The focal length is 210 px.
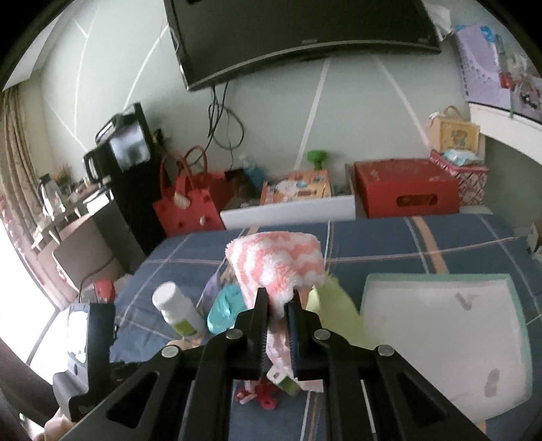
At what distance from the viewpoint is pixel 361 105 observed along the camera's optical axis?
2.019 feet

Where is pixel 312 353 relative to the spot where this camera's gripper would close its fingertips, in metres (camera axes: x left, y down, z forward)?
(-0.013, 0.006, -0.061)

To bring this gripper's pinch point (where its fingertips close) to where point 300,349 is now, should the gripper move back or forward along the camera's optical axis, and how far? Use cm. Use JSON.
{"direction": "back", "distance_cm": 6.1}

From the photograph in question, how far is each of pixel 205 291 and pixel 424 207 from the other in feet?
2.089

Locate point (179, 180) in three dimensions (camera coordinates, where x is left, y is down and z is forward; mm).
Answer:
(340, -211, 670)

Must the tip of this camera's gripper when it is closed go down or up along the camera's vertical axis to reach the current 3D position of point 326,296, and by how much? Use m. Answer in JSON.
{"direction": "down", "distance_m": 0.038}

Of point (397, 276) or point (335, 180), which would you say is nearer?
point (397, 276)

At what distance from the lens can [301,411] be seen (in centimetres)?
19.3

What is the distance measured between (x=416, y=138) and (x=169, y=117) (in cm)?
109.7

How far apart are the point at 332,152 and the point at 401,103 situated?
0.364 metres

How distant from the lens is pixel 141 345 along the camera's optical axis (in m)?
0.323

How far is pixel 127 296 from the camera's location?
1.483ft

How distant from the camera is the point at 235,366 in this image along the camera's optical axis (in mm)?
64

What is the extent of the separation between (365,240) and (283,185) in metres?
0.375

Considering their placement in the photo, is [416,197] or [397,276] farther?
[416,197]

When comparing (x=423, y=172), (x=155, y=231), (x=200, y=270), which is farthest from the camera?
(x=155, y=231)

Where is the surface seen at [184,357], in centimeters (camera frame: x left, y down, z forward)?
(3.5, 4.5, 6.5)

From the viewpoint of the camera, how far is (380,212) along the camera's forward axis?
557 millimetres

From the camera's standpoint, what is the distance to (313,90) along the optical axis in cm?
62.4

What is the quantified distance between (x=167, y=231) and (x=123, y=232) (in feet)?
0.697

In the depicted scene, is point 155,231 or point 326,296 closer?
point 326,296

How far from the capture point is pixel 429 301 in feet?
0.833

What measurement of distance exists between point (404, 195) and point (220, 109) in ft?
2.494

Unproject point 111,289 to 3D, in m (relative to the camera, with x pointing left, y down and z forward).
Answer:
(0.538, 0.164, 0.519)

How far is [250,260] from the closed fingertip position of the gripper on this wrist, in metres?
0.029

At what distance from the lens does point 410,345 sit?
0.215 metres

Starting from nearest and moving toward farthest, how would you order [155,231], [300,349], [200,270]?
1. [300,349]
2. [200,270]
3. [155,231]
